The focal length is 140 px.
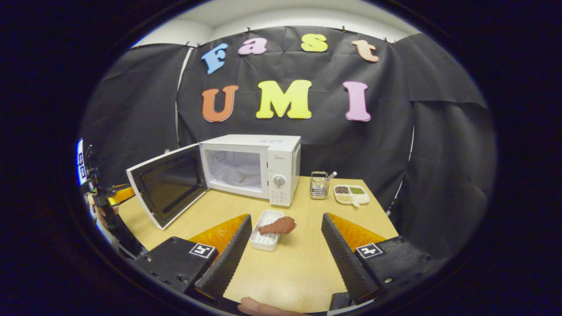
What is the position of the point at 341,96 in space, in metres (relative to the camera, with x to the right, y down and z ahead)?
(0.359, -0.444, 0.735)

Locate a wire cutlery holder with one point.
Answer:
[319, 186]

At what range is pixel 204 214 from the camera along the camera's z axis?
411 mm

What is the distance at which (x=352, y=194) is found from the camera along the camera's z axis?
1.830 ft

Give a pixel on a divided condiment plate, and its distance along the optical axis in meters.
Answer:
(351, 194), 0.562 meters

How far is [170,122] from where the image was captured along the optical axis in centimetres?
78.7

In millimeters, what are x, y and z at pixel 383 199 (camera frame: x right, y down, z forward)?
(750, 329, 817)

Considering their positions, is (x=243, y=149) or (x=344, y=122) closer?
(x=243, y=149)

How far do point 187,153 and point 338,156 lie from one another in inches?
31.73

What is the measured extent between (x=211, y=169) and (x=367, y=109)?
0.958 meters

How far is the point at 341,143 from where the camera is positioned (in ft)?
2.648

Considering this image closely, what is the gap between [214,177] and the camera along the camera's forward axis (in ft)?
1.977

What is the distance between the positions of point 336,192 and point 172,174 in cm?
67.1

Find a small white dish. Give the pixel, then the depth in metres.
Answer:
(265,239), 0.320 metres

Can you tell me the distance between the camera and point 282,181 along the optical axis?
17.80 inches

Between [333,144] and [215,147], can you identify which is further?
[333,144]

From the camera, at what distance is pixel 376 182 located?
0.807 meters

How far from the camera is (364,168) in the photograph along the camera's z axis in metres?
0.807

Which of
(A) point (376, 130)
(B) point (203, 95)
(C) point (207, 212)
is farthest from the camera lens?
(B) point (203, 95)

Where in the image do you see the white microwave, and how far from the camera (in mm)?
(268, 156), 445 mm

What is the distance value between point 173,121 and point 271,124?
0.774m
